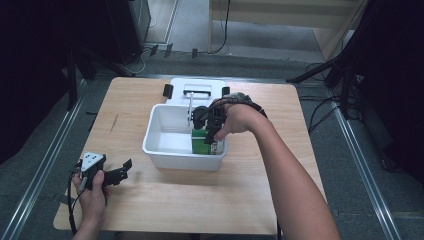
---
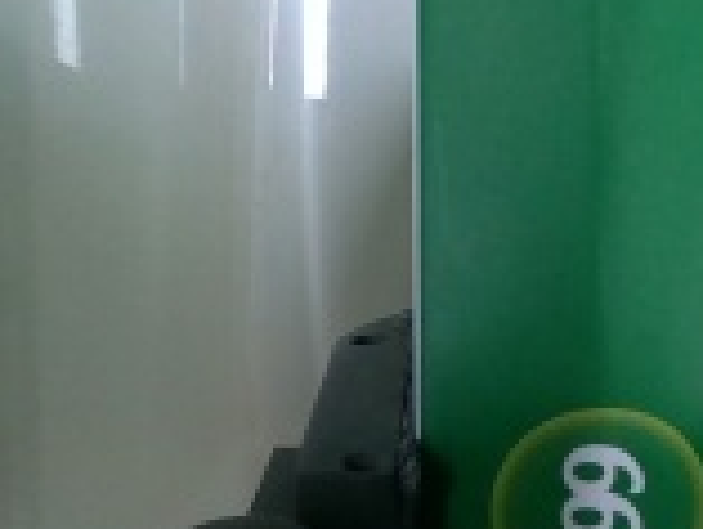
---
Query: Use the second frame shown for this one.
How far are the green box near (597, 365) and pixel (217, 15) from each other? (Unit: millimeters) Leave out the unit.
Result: 155
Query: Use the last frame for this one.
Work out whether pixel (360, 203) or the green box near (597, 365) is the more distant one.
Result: pixel (360, 203)
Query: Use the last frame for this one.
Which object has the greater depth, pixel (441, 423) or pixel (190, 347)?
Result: pixel (190, 347)
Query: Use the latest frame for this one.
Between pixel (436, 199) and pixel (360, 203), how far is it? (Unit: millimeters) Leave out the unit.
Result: 134
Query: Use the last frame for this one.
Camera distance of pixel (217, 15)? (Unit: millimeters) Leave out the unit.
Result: 211
